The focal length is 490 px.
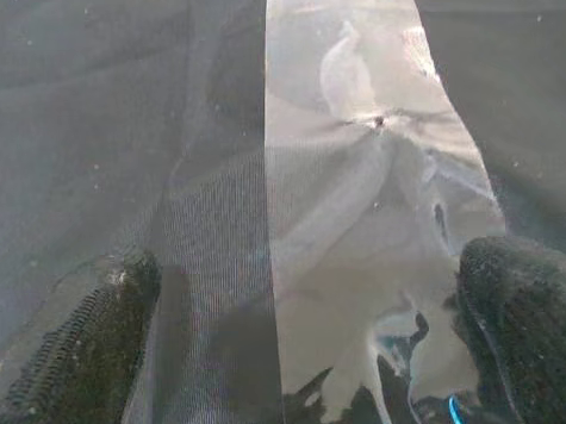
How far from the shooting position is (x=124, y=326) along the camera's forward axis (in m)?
0.082

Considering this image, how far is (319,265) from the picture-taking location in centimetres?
11.5

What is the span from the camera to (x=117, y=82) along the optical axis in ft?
0.549

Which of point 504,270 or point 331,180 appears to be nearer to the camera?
point 504,270

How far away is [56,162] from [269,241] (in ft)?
0.254

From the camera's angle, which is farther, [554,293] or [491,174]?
[491,174]

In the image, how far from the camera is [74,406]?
67 millimetres

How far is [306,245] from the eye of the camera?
0.386 feet

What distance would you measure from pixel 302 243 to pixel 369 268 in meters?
0.020

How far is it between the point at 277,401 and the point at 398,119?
0.084 metres

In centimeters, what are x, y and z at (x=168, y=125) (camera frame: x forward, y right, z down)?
(15.2, -3.6, -2.7)

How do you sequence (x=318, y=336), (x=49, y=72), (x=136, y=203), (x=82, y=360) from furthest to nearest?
(x=49, y=72)
(x=136, y=203)
(x=318, y=336)
(x=82, y=360)

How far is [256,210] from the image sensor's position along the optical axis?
0.414 ft

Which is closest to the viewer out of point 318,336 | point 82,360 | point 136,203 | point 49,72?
point 82,360

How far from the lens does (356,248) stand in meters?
0.116

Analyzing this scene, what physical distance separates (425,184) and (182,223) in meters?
0.064

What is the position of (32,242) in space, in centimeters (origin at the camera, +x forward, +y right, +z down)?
(13.2, -6.9, 0.8)

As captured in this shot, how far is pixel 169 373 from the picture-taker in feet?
0.347

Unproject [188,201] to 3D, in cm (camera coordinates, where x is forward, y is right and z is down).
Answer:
(13.2, -2.6, -0.3)

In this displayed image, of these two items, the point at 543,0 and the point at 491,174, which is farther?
the point at 543,0

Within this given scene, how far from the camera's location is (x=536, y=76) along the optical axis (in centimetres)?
15.5
